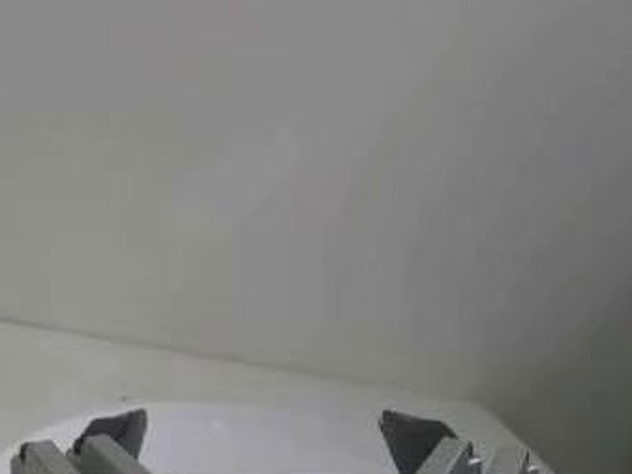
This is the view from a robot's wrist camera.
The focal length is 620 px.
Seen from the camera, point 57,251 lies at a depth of 615 mm.
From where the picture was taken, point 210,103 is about 619 mm away.
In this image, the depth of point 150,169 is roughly 619 mm.
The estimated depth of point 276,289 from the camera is 651 mm.
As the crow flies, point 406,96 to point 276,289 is 236 mm.
